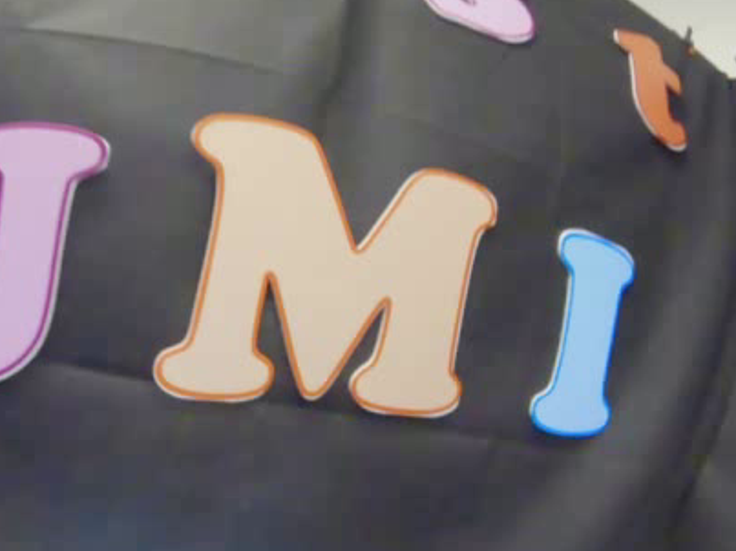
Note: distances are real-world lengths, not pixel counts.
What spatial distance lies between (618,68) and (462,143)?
0.37 meters

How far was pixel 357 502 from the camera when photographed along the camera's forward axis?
0.58m

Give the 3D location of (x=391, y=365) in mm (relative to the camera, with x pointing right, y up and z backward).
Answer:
(24, -102, -596)

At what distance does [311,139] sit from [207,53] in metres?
0.14

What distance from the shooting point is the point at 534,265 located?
68.1cm

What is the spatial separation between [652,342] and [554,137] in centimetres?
33.1

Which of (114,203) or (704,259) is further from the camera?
(704,259)

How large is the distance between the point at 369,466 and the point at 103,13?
0.59 m

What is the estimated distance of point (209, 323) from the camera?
52.4 centimetres

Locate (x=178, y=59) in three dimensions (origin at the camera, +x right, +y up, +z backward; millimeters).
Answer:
(-161, 249, -527)

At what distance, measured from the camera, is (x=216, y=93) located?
53.9cm

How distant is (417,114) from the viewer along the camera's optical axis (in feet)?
2.08

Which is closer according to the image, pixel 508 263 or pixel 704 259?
pixel 508 263

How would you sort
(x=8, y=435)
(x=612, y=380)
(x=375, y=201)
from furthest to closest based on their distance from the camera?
1. (x=612, y=380)
2. (x=375, y=201)
3. (x=8, y=435)

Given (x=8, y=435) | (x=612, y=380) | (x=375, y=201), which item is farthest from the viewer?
(x=612, y=380)

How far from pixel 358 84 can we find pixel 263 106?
0.11 metres

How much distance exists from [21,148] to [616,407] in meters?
0.76

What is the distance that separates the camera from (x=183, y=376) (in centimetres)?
51.5

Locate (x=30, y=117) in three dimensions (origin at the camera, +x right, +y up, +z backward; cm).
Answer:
(-28.5, 18.5, -47.0)

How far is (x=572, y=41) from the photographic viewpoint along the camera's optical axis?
75.6 cm

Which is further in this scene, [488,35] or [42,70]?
[488,35]

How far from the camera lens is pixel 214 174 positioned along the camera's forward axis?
53.0cm

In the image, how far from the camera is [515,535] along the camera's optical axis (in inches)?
26.16
